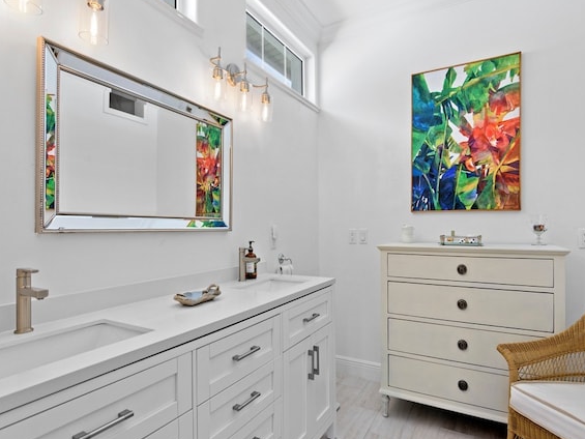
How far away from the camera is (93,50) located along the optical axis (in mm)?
1332

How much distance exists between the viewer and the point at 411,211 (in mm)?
2664

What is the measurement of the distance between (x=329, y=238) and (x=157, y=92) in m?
1.84

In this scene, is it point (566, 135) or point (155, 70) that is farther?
point (566, 135)

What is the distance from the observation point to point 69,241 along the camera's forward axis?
1.24 meters

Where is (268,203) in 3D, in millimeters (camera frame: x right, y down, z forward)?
(-156, -106, 2355)

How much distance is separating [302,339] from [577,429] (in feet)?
3.51

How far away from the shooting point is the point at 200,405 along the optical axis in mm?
1075

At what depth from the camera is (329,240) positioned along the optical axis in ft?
9.84

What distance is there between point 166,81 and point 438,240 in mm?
2026

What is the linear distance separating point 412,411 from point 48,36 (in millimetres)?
2710

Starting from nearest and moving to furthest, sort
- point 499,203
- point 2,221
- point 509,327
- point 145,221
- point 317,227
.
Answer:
point 2,221 → point 145,221 → point 509,327 → point 499,203 → point 317,227

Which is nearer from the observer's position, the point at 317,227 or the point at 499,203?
the point at 499,203

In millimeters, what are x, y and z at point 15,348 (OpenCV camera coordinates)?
(-758, 352, 974)

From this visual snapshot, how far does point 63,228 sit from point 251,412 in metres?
0.92

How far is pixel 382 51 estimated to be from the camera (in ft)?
9.21

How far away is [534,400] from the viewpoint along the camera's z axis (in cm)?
148

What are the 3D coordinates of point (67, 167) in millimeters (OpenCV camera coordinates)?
(-781, -182, 1241)

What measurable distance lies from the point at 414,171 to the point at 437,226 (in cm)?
43

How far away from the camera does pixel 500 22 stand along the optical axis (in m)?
2.41

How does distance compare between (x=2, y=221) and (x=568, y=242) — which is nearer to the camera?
(x=2, y=221)

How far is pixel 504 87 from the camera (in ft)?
7.75

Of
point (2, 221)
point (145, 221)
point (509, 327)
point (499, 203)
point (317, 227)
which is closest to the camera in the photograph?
point (2, 221)
